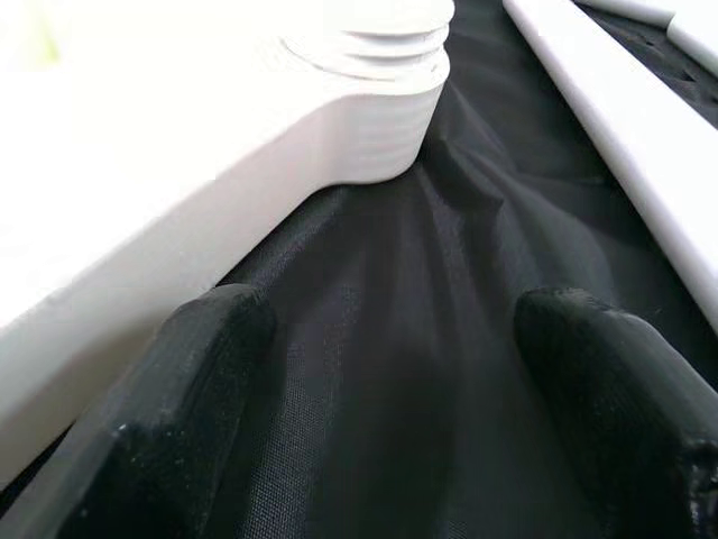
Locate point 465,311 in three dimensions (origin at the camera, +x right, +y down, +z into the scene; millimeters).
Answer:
(28, 12, 120)

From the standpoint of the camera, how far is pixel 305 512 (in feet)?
0.269

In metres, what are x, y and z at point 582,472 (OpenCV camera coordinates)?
(0.036, 0.034, 0.073)

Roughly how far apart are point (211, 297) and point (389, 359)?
1.76 inches

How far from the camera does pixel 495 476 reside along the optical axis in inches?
3.54

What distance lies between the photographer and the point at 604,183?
163 mm

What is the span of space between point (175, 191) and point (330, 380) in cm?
5.1

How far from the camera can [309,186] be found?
12.6 cm

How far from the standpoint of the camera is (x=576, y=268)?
130 millimetres

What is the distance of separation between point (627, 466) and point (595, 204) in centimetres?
11.1

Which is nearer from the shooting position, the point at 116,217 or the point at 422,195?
the point at 116,217

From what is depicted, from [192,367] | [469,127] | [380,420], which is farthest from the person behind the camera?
[469,127]

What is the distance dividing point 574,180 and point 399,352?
0.101 m

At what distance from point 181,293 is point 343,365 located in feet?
0.129

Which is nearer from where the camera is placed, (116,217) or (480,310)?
(116,217)

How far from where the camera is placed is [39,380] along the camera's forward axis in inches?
2.83

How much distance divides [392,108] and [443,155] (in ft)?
0.135

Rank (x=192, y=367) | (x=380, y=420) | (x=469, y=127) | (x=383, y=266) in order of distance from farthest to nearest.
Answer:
(x=469, y=127) → (x=383, y=266) → (x=380, y=420) → (x=192, y=367)

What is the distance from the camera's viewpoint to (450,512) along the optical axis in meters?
0.085

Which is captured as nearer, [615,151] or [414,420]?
[414,420]

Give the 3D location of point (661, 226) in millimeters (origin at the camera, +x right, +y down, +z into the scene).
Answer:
(84, -11, 124)

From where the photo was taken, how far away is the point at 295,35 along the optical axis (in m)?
0.121

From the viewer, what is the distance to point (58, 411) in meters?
0.076
